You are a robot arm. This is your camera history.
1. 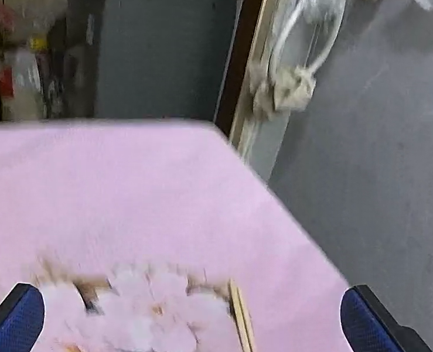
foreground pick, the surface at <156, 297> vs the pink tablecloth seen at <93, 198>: The surface at <156, 297>.
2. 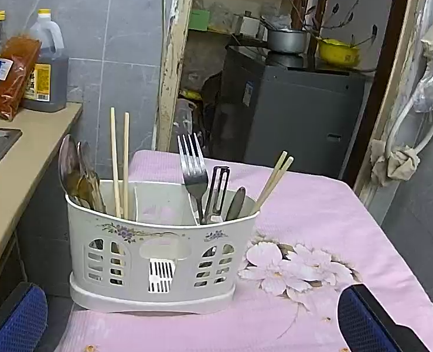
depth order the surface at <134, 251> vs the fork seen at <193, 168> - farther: The fork seen at <193, 168>.
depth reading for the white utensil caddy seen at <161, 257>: 12.8 inches.
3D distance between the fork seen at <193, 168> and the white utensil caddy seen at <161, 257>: 3.9 inches.
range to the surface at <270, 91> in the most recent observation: 52.5 inches.
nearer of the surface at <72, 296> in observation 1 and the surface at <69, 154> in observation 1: The surface at <72, 296> in observation 1.
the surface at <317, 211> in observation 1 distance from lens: 37.8 inches.
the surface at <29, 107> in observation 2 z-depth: 31.0 inches.
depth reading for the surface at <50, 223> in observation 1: 11.8 inches.
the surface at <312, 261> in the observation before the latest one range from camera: 13.6 inches.
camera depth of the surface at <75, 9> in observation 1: 46.9 inches.
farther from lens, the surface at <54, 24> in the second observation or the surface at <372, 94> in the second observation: The surface at <372, 94> in the second observation.
